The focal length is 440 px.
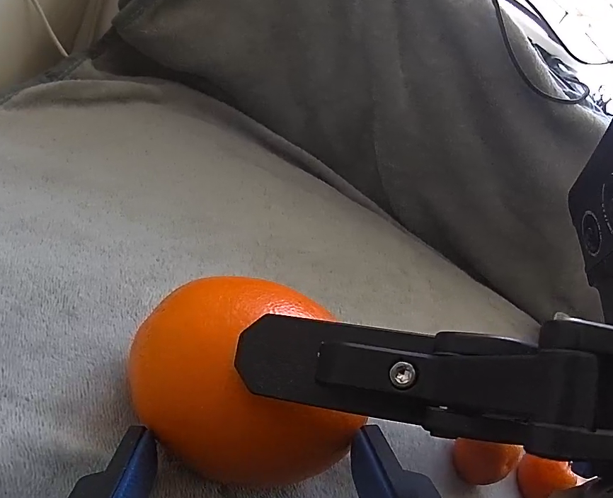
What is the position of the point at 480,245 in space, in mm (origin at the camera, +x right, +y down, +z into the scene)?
(151, -7, 357)

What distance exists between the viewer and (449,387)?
0.07 meters

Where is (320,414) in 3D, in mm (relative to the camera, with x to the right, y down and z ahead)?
(4, 42, 105)

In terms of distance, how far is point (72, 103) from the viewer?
9.14 inches

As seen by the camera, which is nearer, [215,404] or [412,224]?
[215,404]

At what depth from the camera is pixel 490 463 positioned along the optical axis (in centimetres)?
17.3

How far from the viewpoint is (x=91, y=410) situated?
4.52 inches

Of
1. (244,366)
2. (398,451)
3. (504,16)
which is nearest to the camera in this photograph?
(244,366)

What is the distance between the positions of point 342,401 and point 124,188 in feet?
0.54

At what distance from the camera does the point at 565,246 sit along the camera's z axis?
34.4cm

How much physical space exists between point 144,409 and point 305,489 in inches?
2.65

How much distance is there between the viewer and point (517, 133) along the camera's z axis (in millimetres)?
285

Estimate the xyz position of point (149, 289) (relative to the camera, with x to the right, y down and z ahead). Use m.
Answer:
(-0.062, 0.015, 0.165)

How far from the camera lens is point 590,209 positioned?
128 mm

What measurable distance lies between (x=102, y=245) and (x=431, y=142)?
23.7 cm

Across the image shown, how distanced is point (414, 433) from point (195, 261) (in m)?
0.13

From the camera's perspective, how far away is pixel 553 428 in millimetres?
58

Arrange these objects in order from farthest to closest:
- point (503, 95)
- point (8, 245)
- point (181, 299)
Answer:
point (503, 95) → point (8, 245) → point (181, 299)

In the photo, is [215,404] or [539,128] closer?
[215,404]

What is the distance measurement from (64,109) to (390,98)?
214 mm

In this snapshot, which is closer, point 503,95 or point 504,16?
point 504,16

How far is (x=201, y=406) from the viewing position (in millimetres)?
99

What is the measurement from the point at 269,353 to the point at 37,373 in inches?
3.16
